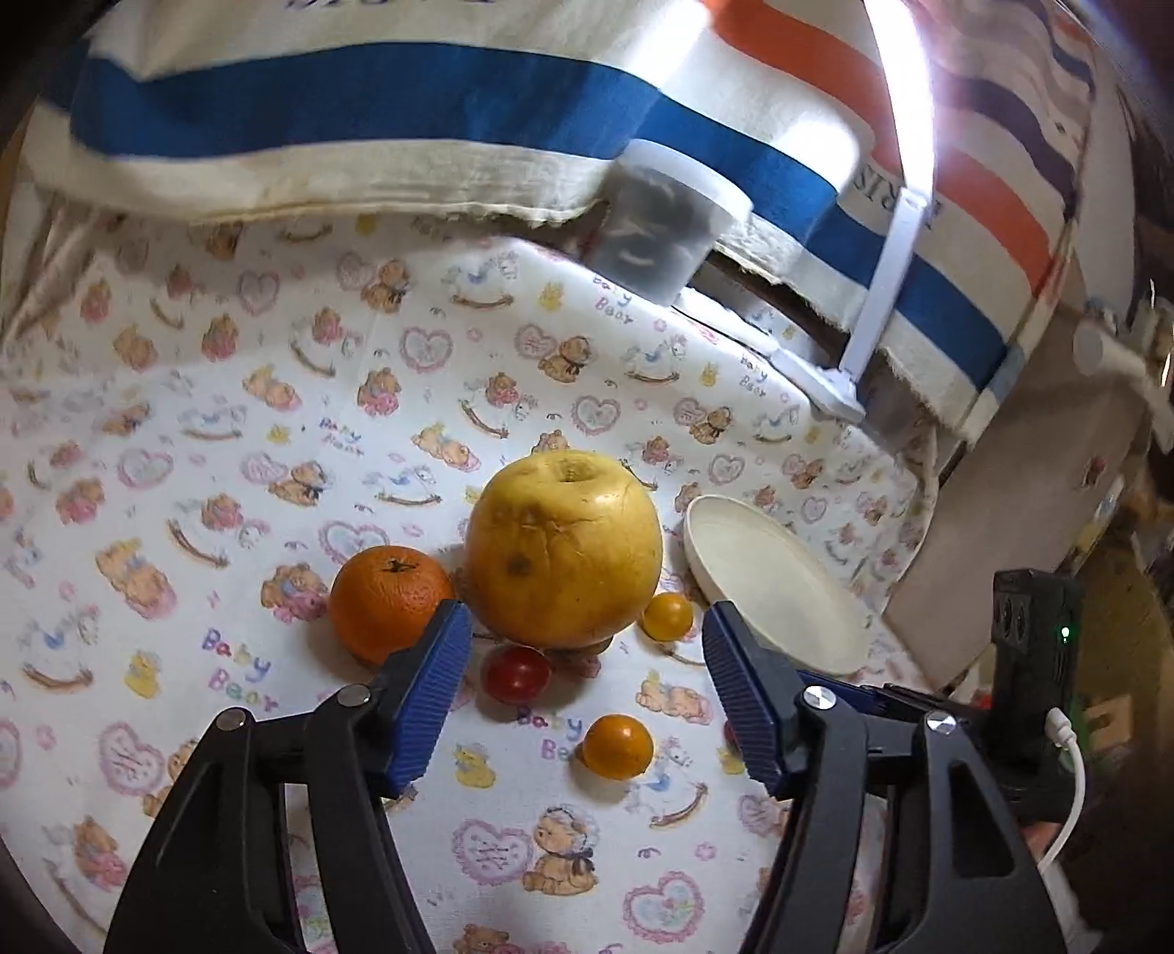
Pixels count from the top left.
Regardless of apparent size in the photo, which is smaller, the large yellow pomelo or the cherry tomato at (515, 672)? cherry tomato
Move the orange at (388, 599), not the camera: which way, horizontally, gets it centred in the image? right
Please state how far the cherry tomato at (515, 672) has to travel left/right, up/down and forward/back, in directions relative to the camera, to get to the large yellow pomelo at (564, 546). Answer in cm. Positive means right and down and forward. [2.0, -5.2, -0.7]
